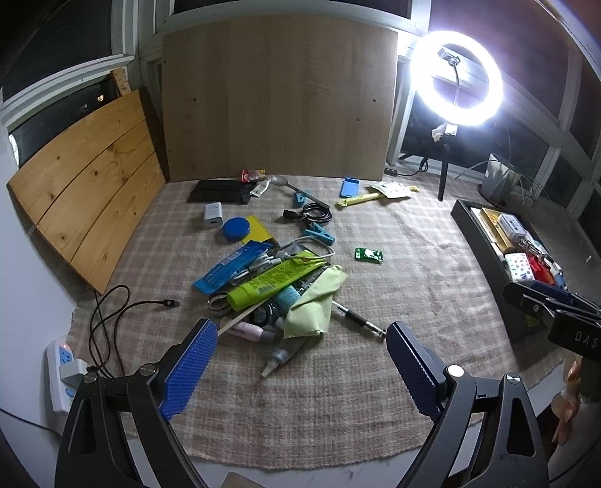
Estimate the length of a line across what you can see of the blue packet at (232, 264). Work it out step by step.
Real size: about 12.0 cm
Endpoints: (200, 290), (261, 242)
Apparent size = sqrt((261 - 200)^2 + (290 - 242)^2) = 78 px
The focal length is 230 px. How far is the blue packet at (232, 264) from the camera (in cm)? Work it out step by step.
Distance from the camera = focal length * real size / apparent size = 230 * 12.0 / 78 = 35.4 cm
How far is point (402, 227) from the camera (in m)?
0.438
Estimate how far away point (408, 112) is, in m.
0.501
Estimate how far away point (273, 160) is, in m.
0.507
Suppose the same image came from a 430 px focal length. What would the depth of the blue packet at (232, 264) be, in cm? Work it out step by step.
Distance from the camera = focal length * real size / apparent size = 430 * 12.0 / 78 = 66.2 cm
